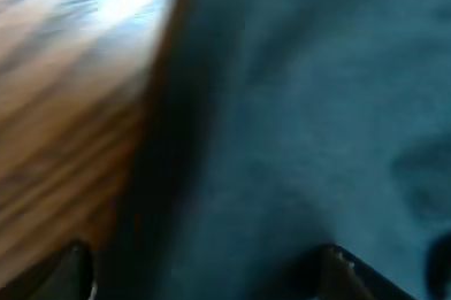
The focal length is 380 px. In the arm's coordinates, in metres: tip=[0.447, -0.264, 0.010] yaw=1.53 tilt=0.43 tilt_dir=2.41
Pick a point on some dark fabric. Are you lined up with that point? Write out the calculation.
Dark fabric: at (365, 125)
Spot straight below the gripper: (195, 243)
Offset right in the image ≈ 0.054 m
Offset up in the image ≈ 0.032 m
Image right, in the arm's axes = (cos(yaw), sin(yaw)) = (cos(1.53), sin(1.53)) = (0.041, 0.999)
Image up, in the arm's axes = (-sin(yaw), cos(yaw)) = (-0.999, 0.041)
Move = offset right × image right + offset up × image up = 0.054 × (0.041, 0.999) + 0.032 × (-0.999, 0.041) = (-0.030, 0.055) m
Target = tip + move = (0.447, -0.264) + (-0.030, 0.055) = (0.417, -0.209) m
Distance to move = √((-0.030)² + 0.055²) = 0.063 m
Lined up (within 0.02 m)? 0.063 ≥ 0.02, so no
